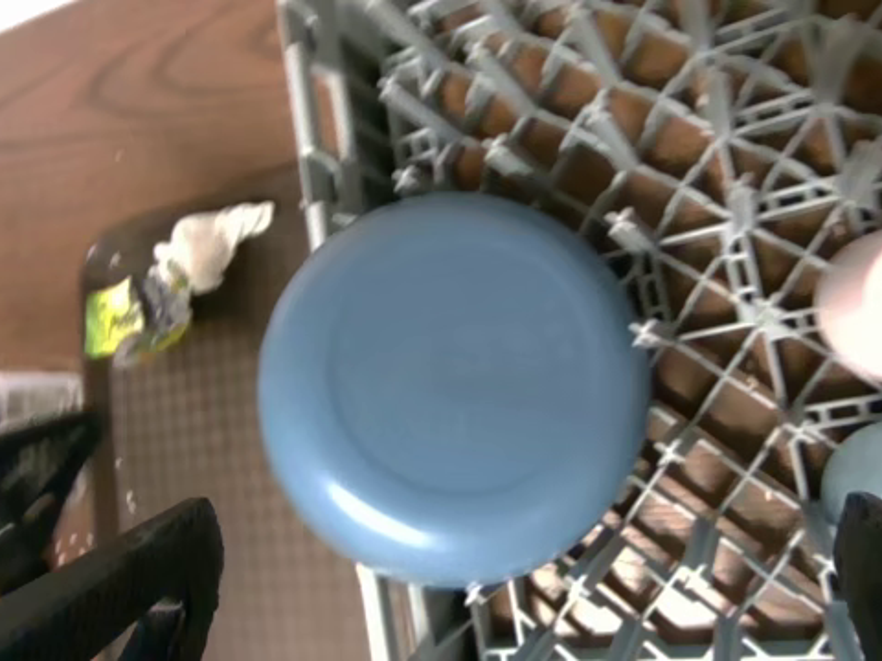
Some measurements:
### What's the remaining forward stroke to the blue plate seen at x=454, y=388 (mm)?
Around 159 millimetres forward.

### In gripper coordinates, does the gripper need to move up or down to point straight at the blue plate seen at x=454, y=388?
You'd move down.

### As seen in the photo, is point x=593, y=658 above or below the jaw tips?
Point x=593, y=658 appears below the jaw tips in the photo.

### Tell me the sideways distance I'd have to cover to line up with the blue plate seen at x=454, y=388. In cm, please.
4 centimetres left.

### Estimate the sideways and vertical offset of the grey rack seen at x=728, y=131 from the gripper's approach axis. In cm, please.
It's 10 centimetres right and 3 centimetres up.

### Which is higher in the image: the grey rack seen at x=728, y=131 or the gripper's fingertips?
In the image, the grey rack seen at x=728, y=131 appears higher than the gripper's fingertips.

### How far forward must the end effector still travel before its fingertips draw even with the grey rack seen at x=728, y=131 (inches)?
10 inches in the pointing direction.

